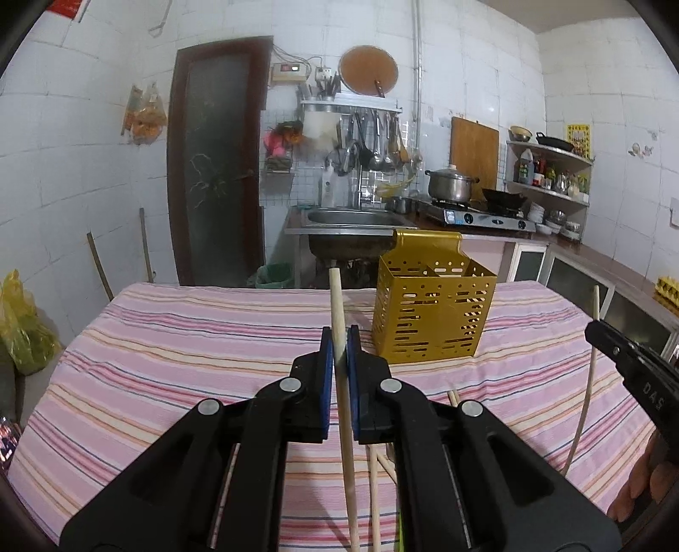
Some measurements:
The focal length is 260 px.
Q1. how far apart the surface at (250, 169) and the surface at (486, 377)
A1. My estimate is 156.1 centimetres.

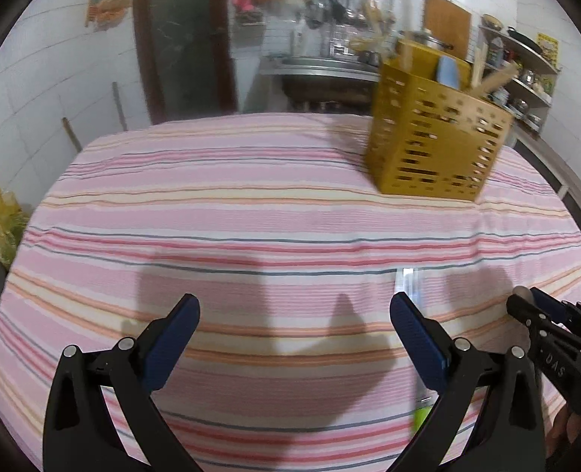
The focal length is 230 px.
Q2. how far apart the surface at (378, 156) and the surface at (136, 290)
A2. My estimate is 26.4 centimetres.

